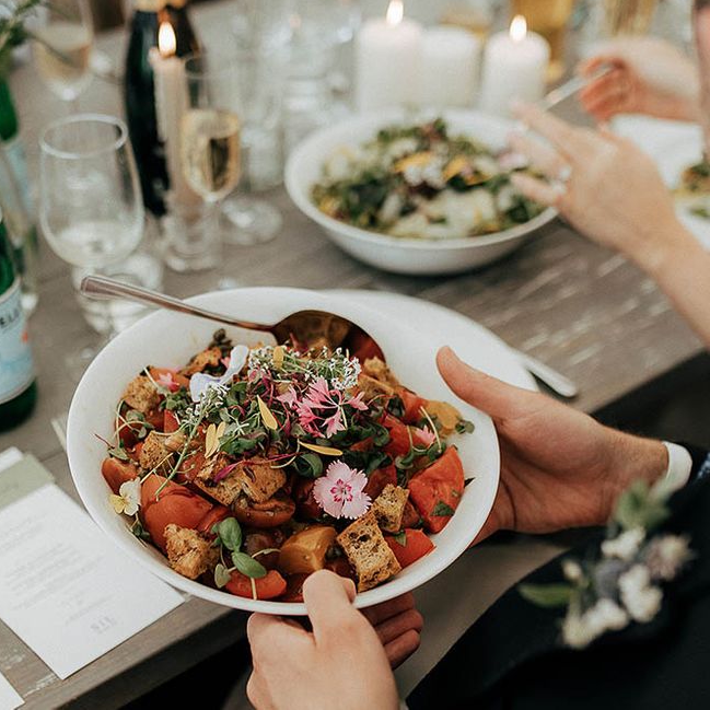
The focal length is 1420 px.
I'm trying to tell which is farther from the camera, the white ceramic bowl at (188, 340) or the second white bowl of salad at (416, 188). the second white bowl of salad
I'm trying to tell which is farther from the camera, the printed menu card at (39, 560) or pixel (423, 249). pixel (423, 249)
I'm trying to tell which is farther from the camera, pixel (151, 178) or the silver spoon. pixel (151, 178)
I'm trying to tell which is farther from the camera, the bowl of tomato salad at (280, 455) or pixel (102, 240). pixel (102, 240)
